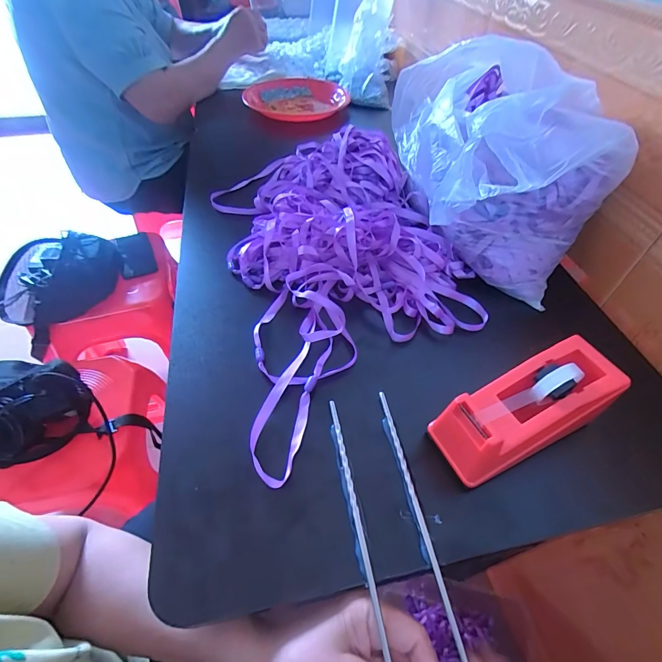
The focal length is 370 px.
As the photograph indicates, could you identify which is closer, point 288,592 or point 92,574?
point 288,592

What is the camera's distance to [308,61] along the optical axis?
1.101 meters

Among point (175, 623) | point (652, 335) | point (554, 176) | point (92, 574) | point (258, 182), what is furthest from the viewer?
point (258, 182)

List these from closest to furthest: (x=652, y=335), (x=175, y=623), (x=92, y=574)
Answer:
(x=175, y=623) < (x=92, y=574) < (x=652, y=335)

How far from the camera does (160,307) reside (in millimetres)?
872

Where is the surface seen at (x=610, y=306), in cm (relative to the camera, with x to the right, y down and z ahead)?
(35.1, -3.0, 46.0)

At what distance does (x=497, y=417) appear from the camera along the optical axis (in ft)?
0.903

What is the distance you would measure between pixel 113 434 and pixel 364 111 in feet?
2.854

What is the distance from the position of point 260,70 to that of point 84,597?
123.8 cm

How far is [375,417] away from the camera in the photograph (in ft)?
1.131

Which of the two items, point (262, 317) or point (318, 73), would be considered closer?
point (262, 317)

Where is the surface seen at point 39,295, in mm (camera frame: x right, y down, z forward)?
(-591, -71, 772)

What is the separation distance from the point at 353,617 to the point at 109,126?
1097 mm

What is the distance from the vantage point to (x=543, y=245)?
0.436m

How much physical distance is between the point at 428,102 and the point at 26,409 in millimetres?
737

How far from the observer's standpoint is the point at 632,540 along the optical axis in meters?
0.480

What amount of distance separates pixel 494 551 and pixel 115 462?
589mm

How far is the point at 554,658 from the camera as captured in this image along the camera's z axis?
0.675m

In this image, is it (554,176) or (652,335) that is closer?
(554,176)

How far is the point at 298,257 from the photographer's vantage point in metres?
0.446

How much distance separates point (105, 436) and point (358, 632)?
1.793ft

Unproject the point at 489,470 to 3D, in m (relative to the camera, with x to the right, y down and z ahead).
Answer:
(0.127, 0.111, 0.293)

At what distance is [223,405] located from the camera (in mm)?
358
